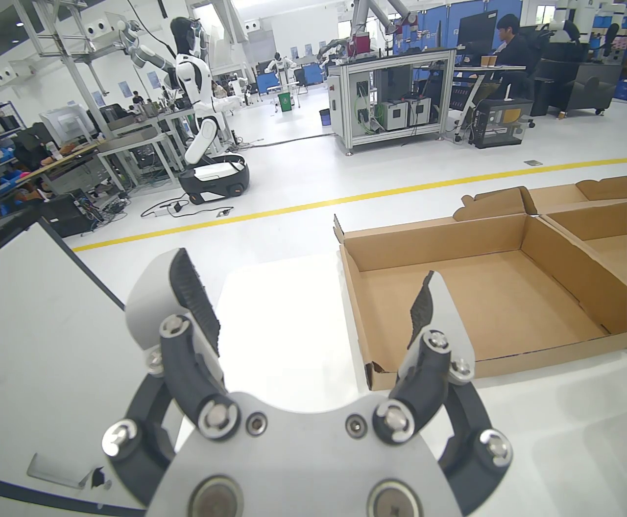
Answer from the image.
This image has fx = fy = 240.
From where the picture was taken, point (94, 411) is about 42.2 cm away.
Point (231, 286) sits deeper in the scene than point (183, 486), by 40.8 cm.
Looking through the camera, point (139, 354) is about 54.9 cm away.
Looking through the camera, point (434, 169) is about 220.1 cm away.
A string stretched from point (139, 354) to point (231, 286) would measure 32.7 cm.
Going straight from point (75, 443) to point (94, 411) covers 6.0 cm.
